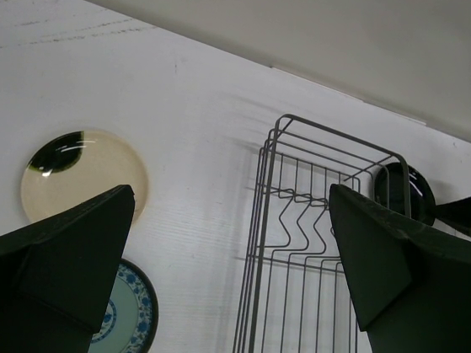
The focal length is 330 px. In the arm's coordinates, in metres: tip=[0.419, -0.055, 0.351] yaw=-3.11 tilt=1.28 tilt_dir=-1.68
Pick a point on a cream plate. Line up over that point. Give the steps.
Cream plate: at (81, 163)
Spot straight below the gripper: (132, 250)
Offset right in the image ≈ -0.078 m
Offset up in the image ≈ 0.108 m
Image right, in the arm's axes = (cos(yaw), sin(yaw)) = (cos(-3.11), sin(-3.11)) = (-1.000, -0.032)
Image up, in the arm's axes = (-sin(yaw), cos(yaw)) = (0.032, -1.000)
Move = offset right × image right + offset up × image up = -0.078 × (-1.000, -0.032) + 0.108 × (0.032, -1.000) = (0.081, -0.106) m
New position = tip + move = (0.419, -0.055) + (0.081, -0.106) = (0.500, -0.161) m
Distance to move = √(0.081² + (-0.106)²) = 0.133 m
Already lined up (within 0.02 m)? 0.133 ≥ 0.02, so no
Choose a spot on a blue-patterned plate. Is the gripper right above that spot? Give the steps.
Blue-patterned plate: at (131, 317)
Spot straight below the gripper: (132, 250)
Offset right in the image ≈ 0.007 m
Offset up in the image ≈ -0.080 m
Image right, in the arm's axes = (cos(yaw), sin(yaw)) = (cos(-3.11), sin(-3.11)) = (-1.000, -0.032)
Image up, in the arm's axes = (-sin(yaw), cos(yaw)) = (0.032, -1.000)
Move = offset right × image right + offset up × image up = 0.007 × (-1.000, -0.032) + (-0.080) × (0.032, -1.000) = (-0.010, 0.080) m
New position = tip + move = (0.419, -0.055) + (-0.010, 0.080) = (0.409, 0.025) m
Distance to move = √((-0.010)² + 0.080²) = 0.081 m
Lined up (within 0.02 m)? 0.081 ≥ 0.02, so no
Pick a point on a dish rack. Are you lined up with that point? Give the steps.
Dish rack: at (296, 308)
Spot straight below the gripper: (132, 250)
Offset right in the image ≈ 0.252 m
Offset up in the image ≈ -0.080 m
Image right, in the arm's axes = (cos(yaw), sin(yaw)) = (cos(-3.11), sin(-3.11)) = (-1.000, -0.032)
Image up, in the arm's axes = (-sin(yaw), cos(yaw)) = (0.032, -1.000)
Move = offset right × image right + offset up × image up = 0.252 × (-1.000, -0.032) + (-0.080) × (0.032, -1.000) = (-0.255, 0.072) m
New position = tip + move = (0.419, -0.055) + (-0.255, 0.072) = (0.164, 0.017) m
Distance to move = √((-0.255)² + 0.072²) = 0.265 m
Lined up (within 0.02 m)? 0.265 ≥ 0.02, so no
